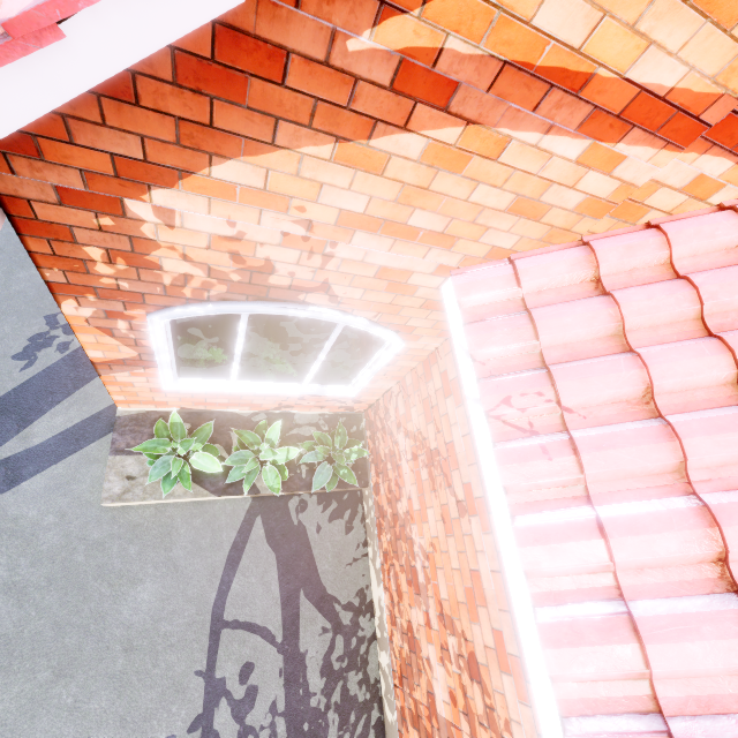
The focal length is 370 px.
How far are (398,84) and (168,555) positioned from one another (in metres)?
4.56

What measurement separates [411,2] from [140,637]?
506 cm

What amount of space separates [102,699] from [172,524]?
148 centimetres

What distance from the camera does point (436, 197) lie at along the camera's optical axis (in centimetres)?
191

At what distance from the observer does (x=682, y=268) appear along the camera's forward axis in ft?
6.81

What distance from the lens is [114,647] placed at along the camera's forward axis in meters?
3.48

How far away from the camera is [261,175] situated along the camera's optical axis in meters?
1.69

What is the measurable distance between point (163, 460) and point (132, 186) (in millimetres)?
3010

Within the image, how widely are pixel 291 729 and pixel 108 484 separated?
3081 mm

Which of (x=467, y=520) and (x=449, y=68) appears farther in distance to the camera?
(x=467, y=520)

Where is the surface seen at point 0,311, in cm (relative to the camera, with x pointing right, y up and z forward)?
(-427, 66, 428)

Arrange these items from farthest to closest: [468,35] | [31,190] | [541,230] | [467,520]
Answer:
1. [467,520]
2. [541,230]
3. [31,190]
4. [468,35]

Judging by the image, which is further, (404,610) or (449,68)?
(404,610)

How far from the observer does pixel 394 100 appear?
146 cm

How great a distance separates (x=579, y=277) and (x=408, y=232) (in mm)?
1052

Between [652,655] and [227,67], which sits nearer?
[227,67]

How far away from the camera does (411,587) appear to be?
3699mm

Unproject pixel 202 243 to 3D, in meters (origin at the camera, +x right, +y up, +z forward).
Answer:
(-0.91, 0.69, 2.02)

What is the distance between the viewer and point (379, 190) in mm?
1836

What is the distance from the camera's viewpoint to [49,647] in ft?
10.9

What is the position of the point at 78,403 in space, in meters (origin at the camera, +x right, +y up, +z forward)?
(-3.30, -0.39, 4.20)

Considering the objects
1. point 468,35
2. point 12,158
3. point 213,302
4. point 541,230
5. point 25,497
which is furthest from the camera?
point 25,497

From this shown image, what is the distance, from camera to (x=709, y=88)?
1.55m
